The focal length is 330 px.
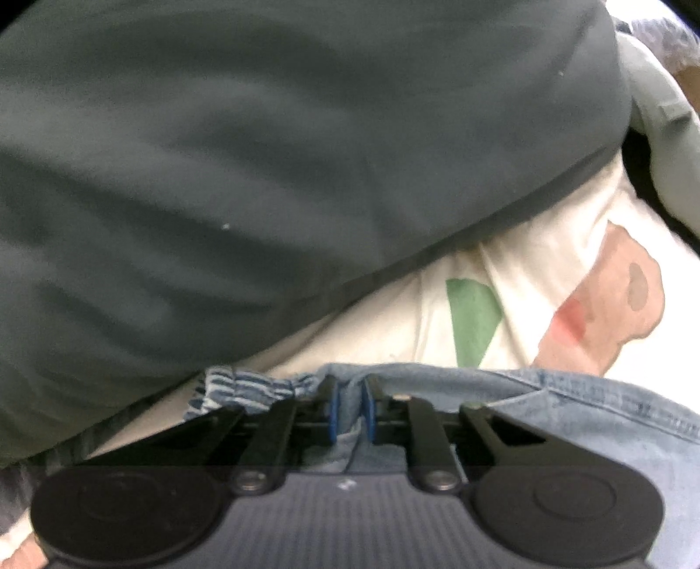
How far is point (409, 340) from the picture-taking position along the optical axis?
0.601ft

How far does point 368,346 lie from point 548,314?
11.7 cm

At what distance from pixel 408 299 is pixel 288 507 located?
160 millimetres

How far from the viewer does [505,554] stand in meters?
0.035

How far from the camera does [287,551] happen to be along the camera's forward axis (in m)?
0.040

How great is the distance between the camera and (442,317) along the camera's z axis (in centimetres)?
18.7

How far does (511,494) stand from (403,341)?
0.135 m

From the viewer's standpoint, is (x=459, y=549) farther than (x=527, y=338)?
No

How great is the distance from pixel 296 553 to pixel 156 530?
0.082ft

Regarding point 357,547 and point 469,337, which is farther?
point 469,337

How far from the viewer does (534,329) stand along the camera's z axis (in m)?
0.173

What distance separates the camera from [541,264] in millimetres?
179

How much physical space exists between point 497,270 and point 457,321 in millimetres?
44

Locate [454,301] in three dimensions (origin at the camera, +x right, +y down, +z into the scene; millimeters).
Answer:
(70, -1, 190)

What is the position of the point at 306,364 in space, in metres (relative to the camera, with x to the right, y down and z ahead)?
(-0.019, 0.033, 0.177)

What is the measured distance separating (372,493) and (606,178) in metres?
0.265

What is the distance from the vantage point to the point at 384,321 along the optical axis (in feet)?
0.624

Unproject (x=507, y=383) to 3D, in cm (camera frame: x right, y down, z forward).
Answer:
(8.2, 3.9, 14.1)

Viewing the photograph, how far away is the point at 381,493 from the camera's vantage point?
0.181ft

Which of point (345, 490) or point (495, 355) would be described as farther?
point (495, 355)

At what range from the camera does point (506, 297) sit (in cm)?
18.3
